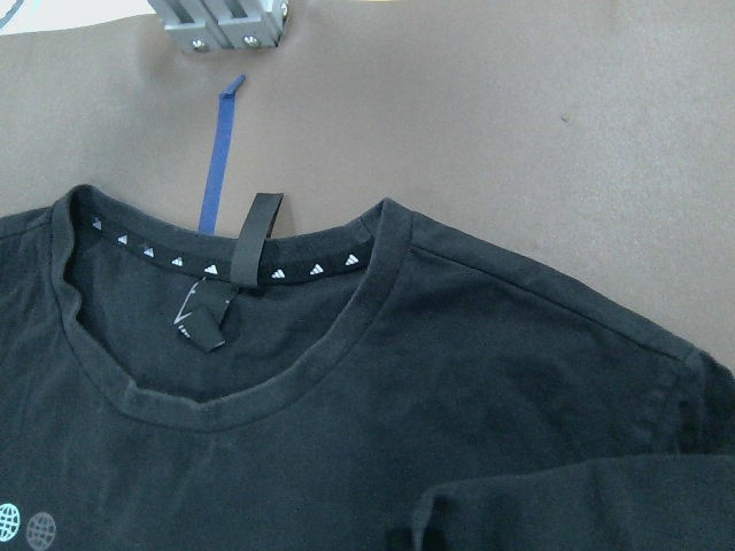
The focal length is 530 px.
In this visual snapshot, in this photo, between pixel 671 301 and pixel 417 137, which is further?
pixel 417 137

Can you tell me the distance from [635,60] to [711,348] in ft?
0.475

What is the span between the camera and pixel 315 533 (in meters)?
0.229

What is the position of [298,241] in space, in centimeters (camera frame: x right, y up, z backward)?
(-3.6, 1.7, -27.2)

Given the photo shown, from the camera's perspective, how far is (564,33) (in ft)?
0.907

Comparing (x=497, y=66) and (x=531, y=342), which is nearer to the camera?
(x=531, y=342)

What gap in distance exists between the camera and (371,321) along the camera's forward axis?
0.254 meters

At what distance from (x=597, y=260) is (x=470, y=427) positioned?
0.096 metres

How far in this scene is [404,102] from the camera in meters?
0.286

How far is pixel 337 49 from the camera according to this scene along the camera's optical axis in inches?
11.92

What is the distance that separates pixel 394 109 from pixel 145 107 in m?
0.154

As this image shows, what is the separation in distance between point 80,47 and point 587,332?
352 millimetres

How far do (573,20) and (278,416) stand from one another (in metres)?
0.251

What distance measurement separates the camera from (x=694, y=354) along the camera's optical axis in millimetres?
218

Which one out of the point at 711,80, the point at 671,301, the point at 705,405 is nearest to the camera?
the point at 705,405

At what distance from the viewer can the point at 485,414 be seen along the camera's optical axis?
0.232 metres

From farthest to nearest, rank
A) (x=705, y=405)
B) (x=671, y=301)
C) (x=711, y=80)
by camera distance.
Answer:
1. (x=711, y=80)
2. (x=671, y=301)
3. (x=705, y=405)

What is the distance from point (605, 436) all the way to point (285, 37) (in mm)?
269

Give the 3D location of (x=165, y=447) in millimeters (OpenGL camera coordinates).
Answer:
(-99, -85, -259)

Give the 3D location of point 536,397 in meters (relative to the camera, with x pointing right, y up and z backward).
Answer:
(0.073, -0.054, -0.230)

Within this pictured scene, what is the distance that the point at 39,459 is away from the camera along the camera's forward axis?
0.890 ft

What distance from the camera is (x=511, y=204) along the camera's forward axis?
0.260 m
